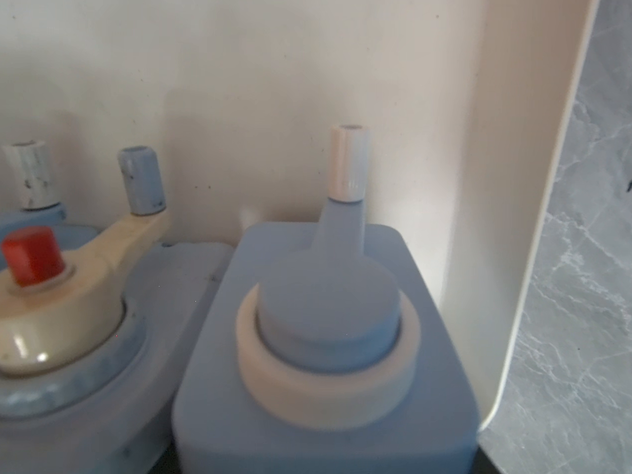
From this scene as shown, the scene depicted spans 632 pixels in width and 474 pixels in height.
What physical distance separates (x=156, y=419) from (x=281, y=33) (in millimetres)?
109

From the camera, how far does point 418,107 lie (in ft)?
0.389

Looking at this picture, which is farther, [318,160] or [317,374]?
[318,160]

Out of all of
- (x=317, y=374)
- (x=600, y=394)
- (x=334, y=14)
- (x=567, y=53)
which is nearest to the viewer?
(x=317, y=374)

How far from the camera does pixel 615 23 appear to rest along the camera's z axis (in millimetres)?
107

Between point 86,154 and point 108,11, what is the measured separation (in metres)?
0.049

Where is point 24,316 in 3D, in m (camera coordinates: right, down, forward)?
(-0.055, 0.014, 0.066)

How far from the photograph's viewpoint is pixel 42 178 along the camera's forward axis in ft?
0.369

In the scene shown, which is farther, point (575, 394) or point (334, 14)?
point (575, 394)

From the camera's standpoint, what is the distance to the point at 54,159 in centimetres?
13.1

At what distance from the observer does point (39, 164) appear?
11.1 centimetres

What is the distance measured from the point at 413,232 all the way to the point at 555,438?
144 mm

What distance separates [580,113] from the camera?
4.67 inches

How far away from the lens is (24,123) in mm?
126

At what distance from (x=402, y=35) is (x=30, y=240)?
11.5cm

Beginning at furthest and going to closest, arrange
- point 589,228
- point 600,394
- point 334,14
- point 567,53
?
point 600,394 → point 589,228 → point 334,14 → point 567,53

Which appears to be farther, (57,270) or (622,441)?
(622,441)

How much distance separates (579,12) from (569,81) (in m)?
0.014

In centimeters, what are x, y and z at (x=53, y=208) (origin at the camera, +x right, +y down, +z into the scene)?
(-9.0, -0.9, 11.8)

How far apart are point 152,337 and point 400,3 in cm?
11.9

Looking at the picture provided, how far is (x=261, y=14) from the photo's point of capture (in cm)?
10.9

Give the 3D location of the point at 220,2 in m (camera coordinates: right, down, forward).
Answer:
(-0.031, -0.072, 0.108)

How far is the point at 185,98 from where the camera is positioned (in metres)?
0.120
